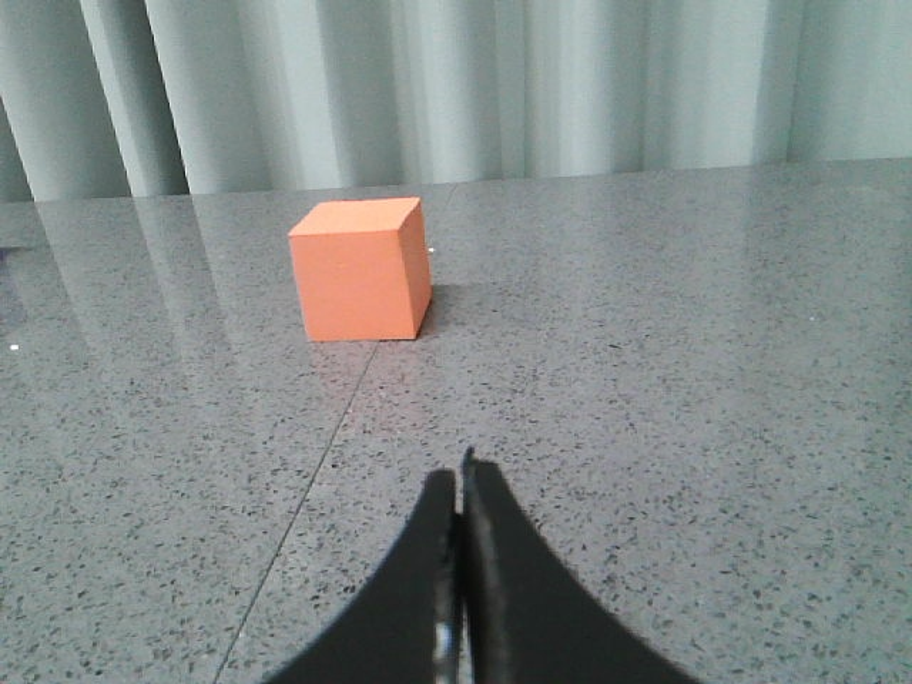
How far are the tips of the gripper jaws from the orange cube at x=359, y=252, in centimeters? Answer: About 25.7 cm straight-line.
